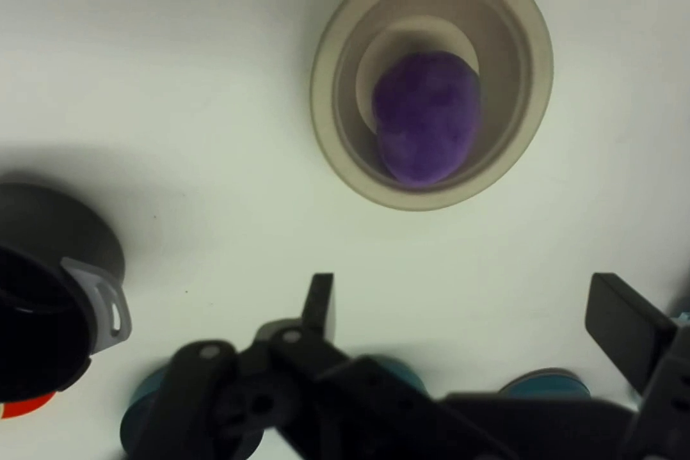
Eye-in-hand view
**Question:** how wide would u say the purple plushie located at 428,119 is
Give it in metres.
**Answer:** That'd be about 0.063 m.

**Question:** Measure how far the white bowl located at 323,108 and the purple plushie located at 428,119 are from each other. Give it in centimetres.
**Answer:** Around 6.3 cm.

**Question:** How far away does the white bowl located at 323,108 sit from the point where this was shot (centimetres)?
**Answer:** Its depth is about 28.2 cm.

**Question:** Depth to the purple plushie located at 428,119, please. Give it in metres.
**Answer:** I'd estimate 0.269 m.

